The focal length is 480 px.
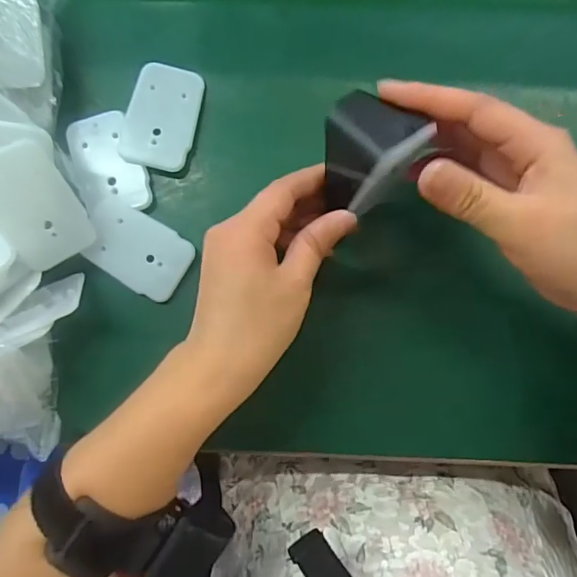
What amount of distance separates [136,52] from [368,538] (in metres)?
0.354

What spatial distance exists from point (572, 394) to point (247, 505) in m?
0.237

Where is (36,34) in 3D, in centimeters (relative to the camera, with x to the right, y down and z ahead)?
(-15.1, -15.3, 28.7)

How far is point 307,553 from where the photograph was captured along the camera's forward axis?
10.52 inches

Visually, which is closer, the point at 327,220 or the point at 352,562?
the point at 327,220

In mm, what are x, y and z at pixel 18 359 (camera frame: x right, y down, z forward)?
(-153, 40, 272)

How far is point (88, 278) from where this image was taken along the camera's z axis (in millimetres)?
304

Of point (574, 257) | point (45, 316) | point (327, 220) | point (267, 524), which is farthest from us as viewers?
point (267, 524)

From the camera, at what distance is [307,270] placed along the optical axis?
0.248 m

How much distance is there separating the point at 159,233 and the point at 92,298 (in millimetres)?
60

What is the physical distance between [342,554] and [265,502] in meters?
0.074

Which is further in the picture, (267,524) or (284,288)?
(267,524)

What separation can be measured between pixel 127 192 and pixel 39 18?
0.115 m

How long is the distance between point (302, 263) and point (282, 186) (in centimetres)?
4.1

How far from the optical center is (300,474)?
1.175 feet

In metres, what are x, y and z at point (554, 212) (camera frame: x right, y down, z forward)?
(0.118, -0.034, 0.212)

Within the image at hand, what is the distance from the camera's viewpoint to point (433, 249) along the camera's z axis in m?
0.319

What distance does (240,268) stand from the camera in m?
0.227

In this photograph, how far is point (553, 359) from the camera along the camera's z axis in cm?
29.1

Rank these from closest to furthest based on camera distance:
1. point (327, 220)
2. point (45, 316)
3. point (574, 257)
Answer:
1. point (574, 257)
2. point (327, 220)
3. point (45, 316)

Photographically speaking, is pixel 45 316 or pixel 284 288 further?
pixel 45 316

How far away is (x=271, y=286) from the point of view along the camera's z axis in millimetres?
237

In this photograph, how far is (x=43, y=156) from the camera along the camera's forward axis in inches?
10.65
